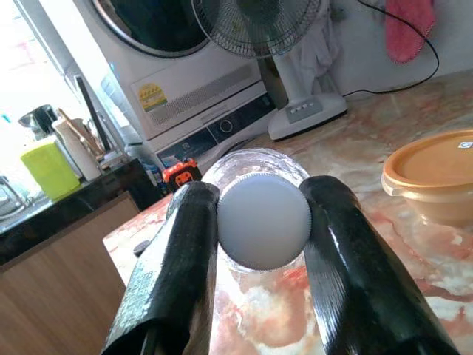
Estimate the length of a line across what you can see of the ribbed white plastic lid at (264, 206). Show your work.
Real size ~ 2.8 cm
Endpoints: (264, 173), (264, 269)
Apparent size = 269 - 173 = 96 px
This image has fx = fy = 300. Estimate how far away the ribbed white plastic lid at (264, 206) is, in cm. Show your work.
Depth = focal length * real size / apparent size = 300 * 2.8 / 96 = 8.8 cm
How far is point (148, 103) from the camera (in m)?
0.981
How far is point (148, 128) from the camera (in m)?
1.003
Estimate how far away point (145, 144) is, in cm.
106.6
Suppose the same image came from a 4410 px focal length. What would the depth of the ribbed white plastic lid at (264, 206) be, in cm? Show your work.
Depth = focal length * real size / apparent size = 4410 * 2.8 / 96 = 128.6 cm
